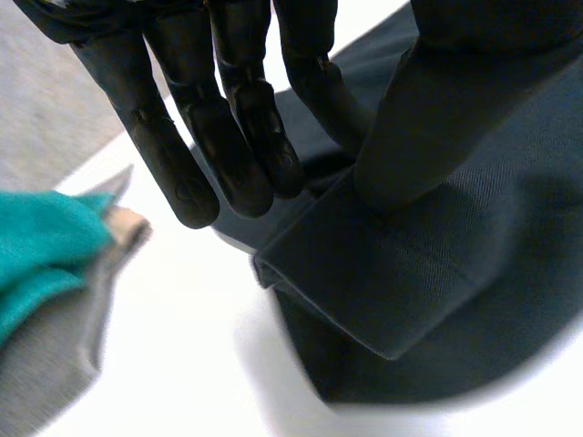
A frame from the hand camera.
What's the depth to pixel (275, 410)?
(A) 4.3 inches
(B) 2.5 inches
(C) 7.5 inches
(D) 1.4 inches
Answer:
C
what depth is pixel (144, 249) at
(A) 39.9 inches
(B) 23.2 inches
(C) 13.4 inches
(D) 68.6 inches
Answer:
C
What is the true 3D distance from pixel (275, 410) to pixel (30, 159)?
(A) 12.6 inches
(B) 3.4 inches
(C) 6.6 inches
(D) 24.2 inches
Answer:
D
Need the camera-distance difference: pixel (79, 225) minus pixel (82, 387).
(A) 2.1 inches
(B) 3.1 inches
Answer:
A
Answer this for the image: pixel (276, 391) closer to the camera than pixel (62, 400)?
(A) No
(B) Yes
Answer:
B
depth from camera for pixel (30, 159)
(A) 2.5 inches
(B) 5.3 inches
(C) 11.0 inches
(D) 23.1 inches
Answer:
D
